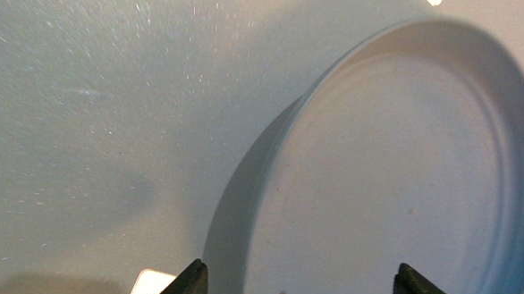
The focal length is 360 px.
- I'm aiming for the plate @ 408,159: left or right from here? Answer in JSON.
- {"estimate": "right"}
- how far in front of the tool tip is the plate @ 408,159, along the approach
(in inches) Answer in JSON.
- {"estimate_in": 3.3}
